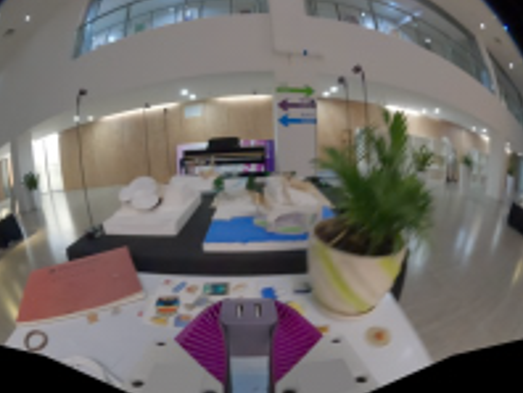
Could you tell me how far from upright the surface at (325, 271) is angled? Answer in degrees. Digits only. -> 4
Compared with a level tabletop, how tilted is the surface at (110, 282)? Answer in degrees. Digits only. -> 1
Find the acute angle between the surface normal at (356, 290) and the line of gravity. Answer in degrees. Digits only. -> 84
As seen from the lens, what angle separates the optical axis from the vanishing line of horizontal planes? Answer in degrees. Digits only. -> 15
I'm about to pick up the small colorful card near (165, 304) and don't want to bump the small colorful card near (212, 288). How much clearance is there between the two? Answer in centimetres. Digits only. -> 5.9
